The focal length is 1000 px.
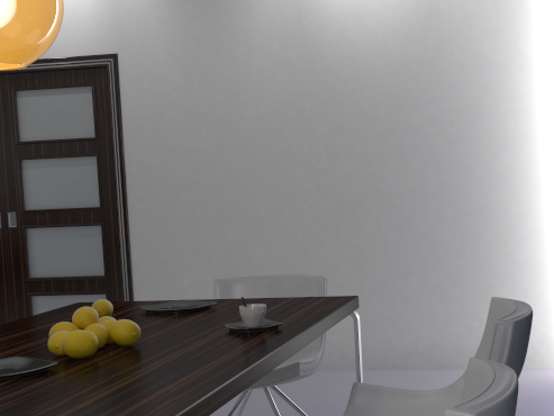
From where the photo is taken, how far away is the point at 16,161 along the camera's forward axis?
6.79 metres

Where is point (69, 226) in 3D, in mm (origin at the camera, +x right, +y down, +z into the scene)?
(-1348, 125, 6701)

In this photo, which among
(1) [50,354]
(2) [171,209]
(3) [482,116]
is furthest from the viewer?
(2) [171,209]

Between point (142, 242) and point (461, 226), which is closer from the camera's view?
point (461, 226)

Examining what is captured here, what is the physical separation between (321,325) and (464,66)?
3.20 metres

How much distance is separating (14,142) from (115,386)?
4752 millimetres

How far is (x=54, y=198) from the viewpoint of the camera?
674cm

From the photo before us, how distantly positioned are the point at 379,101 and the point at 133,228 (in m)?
1.80

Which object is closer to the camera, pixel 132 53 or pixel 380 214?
pixel 380 214

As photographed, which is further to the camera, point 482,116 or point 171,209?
point 171,209

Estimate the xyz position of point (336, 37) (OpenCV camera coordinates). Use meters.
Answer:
(0.37, -1.04, 6.13)

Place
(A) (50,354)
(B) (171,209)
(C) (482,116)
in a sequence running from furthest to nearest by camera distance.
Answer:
(B) (171,209)
(C) (482,116)
(A) (50,354)

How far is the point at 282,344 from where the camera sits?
2715 millimetres

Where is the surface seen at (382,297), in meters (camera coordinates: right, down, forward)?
(0.65, 0.55, 6.12)

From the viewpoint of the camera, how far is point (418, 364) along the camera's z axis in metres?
6.08

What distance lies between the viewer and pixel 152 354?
2.69m

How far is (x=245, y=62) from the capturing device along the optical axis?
248 inches

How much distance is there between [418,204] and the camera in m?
6.03

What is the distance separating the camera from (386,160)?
6.08 metres

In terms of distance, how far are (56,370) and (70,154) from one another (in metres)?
4.26

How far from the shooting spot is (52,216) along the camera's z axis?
22.1 ft

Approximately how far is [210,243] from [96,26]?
1.57m

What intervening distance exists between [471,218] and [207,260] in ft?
5.59
